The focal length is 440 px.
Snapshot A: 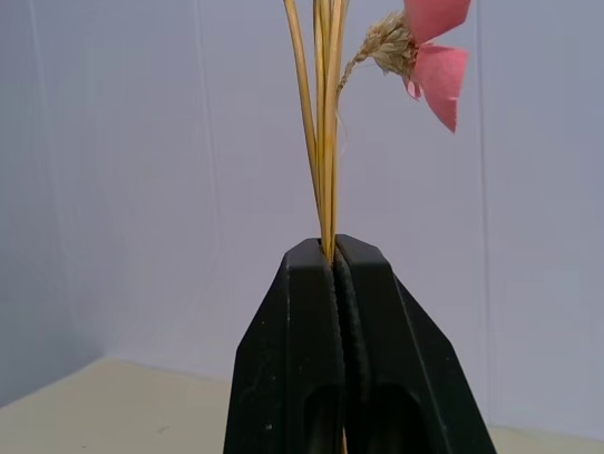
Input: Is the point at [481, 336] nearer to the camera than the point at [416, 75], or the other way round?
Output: The point at [416, 75]
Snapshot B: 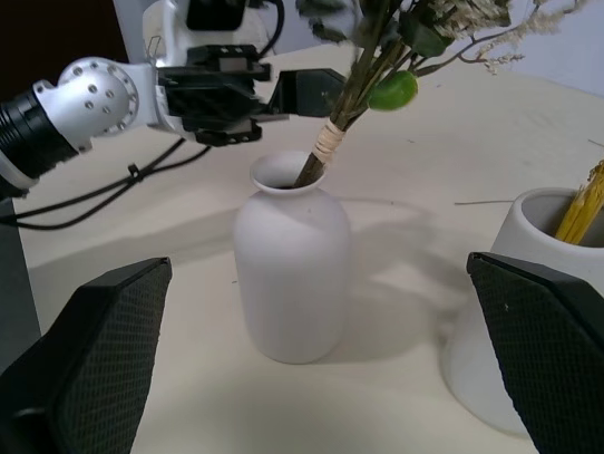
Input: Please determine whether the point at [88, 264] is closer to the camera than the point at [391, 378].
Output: No
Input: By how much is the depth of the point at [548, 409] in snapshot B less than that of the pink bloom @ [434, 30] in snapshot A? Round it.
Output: 1in
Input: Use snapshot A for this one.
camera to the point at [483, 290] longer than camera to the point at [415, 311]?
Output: Yes
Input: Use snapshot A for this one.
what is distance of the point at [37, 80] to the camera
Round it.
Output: About 31in
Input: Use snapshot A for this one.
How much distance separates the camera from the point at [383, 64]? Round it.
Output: About 5in
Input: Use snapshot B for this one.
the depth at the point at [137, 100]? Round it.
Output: About 12in
